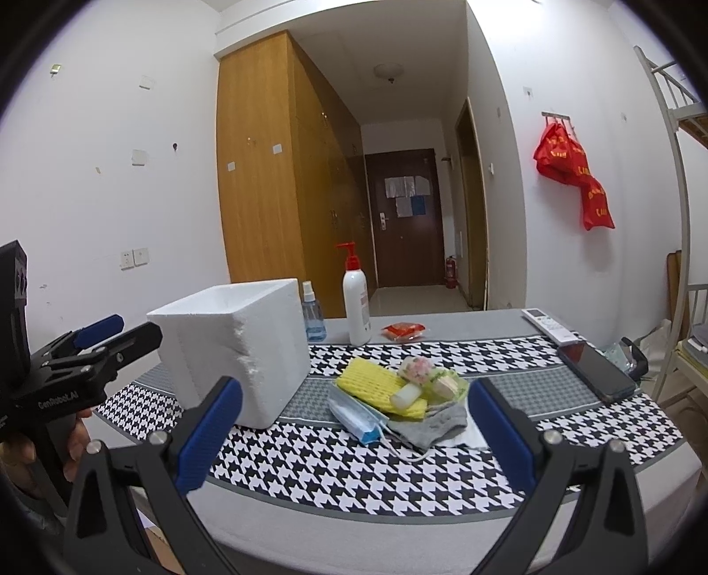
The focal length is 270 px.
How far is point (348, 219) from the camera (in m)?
2.66
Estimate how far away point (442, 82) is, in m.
2.10
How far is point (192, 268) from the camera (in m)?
1.39
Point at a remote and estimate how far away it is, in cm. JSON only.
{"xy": [549, 325], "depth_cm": 44.0}
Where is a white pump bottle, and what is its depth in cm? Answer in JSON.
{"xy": [356, 305], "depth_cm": 51.0}
